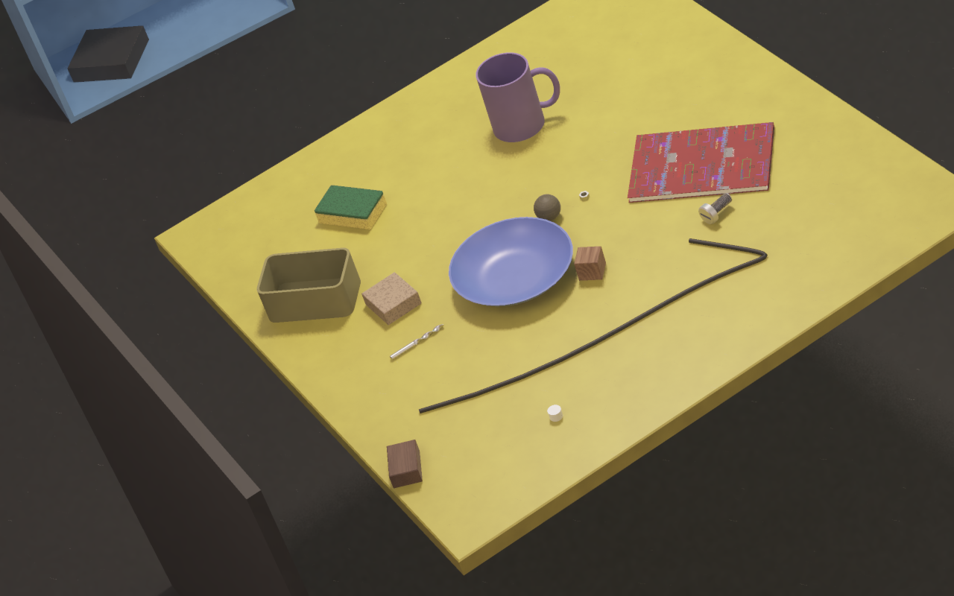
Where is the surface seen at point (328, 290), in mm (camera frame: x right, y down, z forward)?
(-212, -10, 3519)

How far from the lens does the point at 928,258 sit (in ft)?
11.049

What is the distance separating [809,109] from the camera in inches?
142.96

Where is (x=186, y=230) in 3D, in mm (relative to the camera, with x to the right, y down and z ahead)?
(-446, -104, 3787)

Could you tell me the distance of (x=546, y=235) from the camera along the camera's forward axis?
3.543 meters

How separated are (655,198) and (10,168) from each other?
203.6 cm

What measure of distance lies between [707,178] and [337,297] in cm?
56.2

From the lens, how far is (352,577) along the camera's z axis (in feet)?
13.448

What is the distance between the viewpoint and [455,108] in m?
3.842

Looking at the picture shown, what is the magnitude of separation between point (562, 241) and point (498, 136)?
303 mm

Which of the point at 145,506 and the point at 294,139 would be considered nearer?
the point at 145,506

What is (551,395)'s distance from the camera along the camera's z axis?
3.332 meters

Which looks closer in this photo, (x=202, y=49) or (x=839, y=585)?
(x=839, y=585)

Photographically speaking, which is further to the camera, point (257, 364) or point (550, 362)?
point (257, 364)

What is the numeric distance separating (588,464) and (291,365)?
0.513 metres

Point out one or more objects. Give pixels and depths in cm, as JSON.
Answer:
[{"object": "mug", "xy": [513, 96], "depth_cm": 368.7}]

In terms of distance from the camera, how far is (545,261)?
352.5cm

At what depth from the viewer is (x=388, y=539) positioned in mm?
4140
